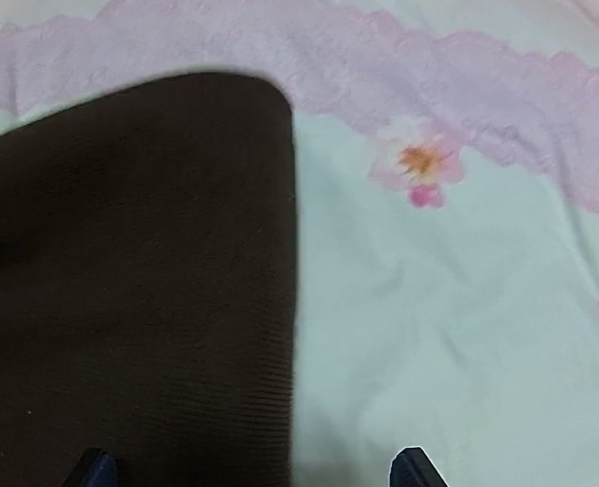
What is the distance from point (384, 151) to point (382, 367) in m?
0.128

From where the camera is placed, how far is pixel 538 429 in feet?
0.644

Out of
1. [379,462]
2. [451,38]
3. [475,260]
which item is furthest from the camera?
[451,38]

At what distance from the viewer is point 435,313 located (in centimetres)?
22.4

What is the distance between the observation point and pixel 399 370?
0.685 ft

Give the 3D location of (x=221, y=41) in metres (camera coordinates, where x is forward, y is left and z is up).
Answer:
(0.298, 0.052, 0.148)

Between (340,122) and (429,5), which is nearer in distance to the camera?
(340,122)

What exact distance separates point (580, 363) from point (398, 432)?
0.118m

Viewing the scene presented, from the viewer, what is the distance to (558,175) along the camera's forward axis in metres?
0.262

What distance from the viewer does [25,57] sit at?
1.073ft

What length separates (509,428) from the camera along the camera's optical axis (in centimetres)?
19.7

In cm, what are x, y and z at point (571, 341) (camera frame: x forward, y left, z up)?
(21.8, -15.6, -4.7)

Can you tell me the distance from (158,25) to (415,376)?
30.8 cm

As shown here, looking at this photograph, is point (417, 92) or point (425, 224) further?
point (417, 92)

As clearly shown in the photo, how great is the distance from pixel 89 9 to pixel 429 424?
420 millimetres

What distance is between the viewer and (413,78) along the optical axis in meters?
0.289

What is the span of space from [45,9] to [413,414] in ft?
1.543

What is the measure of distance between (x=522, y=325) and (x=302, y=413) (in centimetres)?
12.9

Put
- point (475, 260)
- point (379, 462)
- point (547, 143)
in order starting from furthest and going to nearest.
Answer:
point (547, 143), point (475, 260), point (379, 462)

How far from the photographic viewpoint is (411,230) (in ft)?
0.800

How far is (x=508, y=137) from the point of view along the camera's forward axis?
0.892 feet

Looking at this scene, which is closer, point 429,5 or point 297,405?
point 297,405

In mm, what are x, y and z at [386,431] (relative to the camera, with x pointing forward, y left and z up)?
(196, -43, -86)
